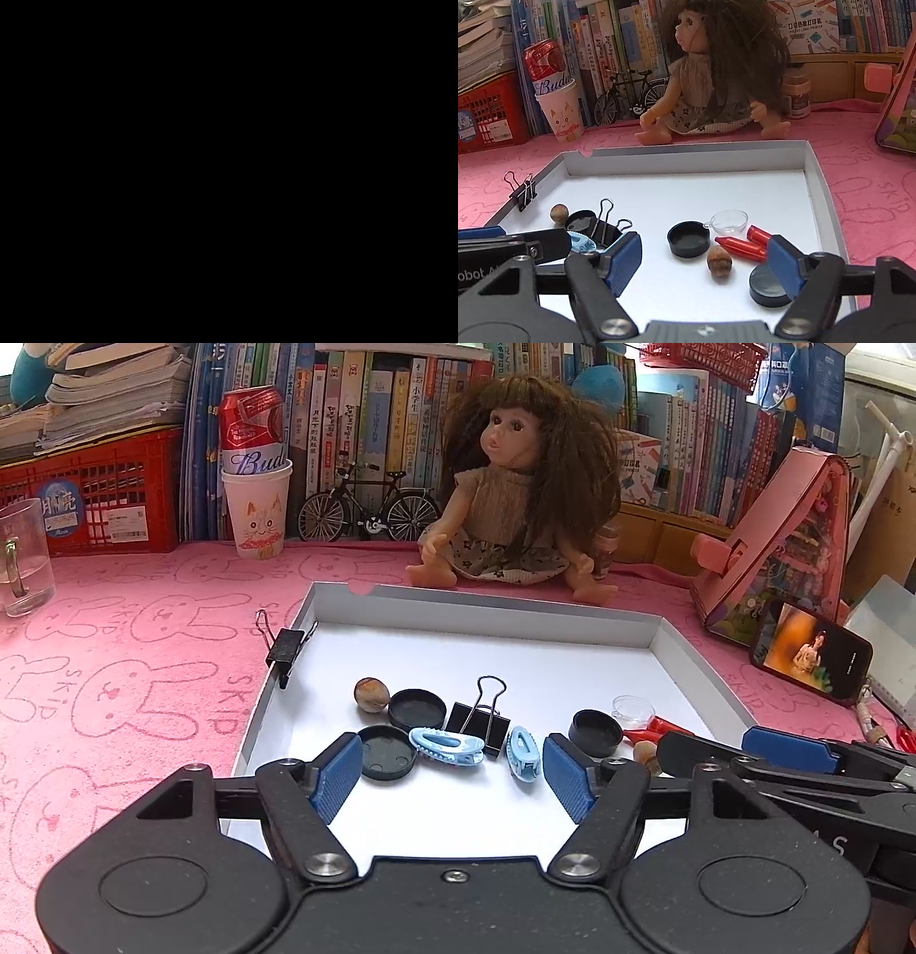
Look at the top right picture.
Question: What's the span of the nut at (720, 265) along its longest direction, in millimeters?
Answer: 25 millimeters

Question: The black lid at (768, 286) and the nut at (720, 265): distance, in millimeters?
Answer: 38 millimeters

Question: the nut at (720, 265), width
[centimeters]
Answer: 1.8 centimeters

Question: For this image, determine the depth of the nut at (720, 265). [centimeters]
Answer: 20.4 centimeters

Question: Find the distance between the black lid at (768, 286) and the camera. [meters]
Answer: 0.184 meters

